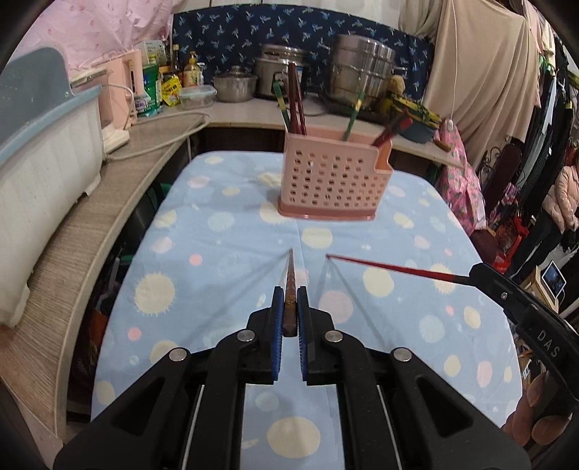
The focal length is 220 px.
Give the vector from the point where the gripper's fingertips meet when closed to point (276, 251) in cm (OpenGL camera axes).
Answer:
(-2.1, 1.0, -19.6)

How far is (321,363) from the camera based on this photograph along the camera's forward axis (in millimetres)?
65

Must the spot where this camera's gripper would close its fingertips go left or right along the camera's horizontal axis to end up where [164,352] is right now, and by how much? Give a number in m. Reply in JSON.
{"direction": "left", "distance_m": 0.145}

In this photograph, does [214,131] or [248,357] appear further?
[214,131]

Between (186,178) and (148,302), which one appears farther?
(186,178)

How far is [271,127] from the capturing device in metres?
0.626

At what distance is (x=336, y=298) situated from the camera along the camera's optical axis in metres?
0.283

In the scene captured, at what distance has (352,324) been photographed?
259 millimetres

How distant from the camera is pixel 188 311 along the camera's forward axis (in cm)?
24.3

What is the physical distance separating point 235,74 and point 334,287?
0.878m

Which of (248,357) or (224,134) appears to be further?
(224,134)

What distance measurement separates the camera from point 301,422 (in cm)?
17.1

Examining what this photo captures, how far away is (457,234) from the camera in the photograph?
41.5 centimetres

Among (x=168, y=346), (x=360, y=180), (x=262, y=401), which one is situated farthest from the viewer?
(x=360, y=180)

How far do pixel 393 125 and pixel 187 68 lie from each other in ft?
3.271

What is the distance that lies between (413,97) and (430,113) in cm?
35.0

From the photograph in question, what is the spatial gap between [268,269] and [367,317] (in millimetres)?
150

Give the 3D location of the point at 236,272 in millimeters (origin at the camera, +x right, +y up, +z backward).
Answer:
(-73, -51, -293)

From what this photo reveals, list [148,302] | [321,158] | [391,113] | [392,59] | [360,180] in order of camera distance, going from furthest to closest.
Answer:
[391,113], [392,59], [360,180], [321,158], [148,302]

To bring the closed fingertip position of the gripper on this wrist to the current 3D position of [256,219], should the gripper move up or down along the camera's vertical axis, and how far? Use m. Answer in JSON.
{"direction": "up", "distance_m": 0.061}

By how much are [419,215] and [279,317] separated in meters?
0.466

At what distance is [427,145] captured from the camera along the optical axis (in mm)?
800

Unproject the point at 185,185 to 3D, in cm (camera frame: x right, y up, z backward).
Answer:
(-21.5, 10.0, -41.1)

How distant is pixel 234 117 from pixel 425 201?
62.4cm

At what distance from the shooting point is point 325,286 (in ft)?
0.965

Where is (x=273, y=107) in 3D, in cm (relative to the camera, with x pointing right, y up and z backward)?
(-6.4, 49.0, -75.9)

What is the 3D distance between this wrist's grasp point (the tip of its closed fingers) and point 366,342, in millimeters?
177
